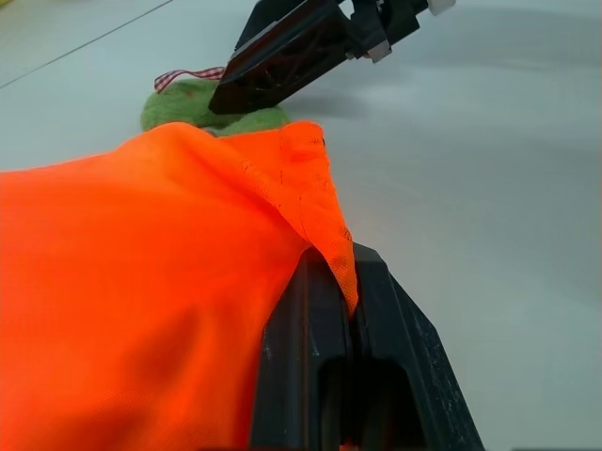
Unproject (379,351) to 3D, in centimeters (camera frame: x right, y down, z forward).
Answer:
(1.3, 2.0, 6.0)

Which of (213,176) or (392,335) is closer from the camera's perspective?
(392,335)

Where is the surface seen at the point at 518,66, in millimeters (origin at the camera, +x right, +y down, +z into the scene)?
(124, -92, 210)

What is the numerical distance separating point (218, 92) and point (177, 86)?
1.04 inches

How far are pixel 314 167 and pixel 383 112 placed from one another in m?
0.10

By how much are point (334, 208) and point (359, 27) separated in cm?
9.2

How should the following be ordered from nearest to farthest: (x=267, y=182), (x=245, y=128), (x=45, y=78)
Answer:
(x=267, y=182) < (x=245, y=128) < (x=45, y=78)

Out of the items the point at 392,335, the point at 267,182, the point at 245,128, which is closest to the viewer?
the point at 392,335

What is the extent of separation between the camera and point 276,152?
11.7cm

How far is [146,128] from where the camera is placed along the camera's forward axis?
176 millimetres

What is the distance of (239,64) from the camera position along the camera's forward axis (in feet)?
0.51

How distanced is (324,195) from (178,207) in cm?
5.6

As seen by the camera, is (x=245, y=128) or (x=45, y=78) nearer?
(x=245, y=128)

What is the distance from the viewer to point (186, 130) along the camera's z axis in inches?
5.31

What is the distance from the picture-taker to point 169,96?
179 mm

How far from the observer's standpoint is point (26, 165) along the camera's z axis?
0.599 feet

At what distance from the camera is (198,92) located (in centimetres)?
18.1

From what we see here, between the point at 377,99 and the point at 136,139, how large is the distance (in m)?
0.12

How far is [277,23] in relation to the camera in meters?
0.14

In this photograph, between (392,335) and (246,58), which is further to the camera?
(246,58)

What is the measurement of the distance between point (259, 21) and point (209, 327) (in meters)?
0.14

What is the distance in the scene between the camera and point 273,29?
0.14 meters

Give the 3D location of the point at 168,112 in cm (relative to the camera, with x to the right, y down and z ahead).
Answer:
(-6.3, -5.5, 17.7)
